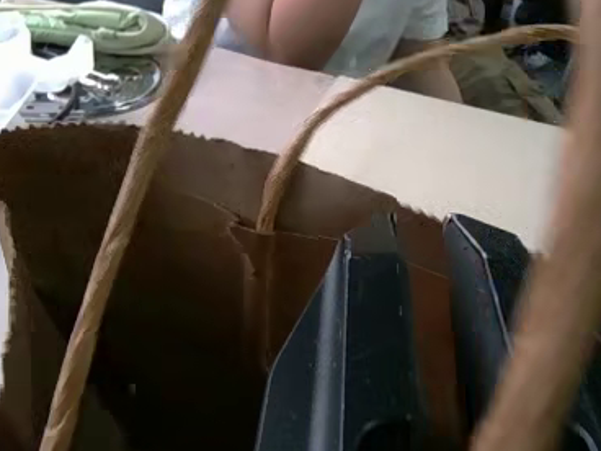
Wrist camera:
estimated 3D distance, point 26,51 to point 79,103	3 inches
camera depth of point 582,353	3 inches
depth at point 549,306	3 inches
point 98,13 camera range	25 inches
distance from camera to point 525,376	3 inches
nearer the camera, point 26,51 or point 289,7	point 26,51
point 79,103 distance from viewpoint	21 inches
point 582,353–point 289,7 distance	29 inches
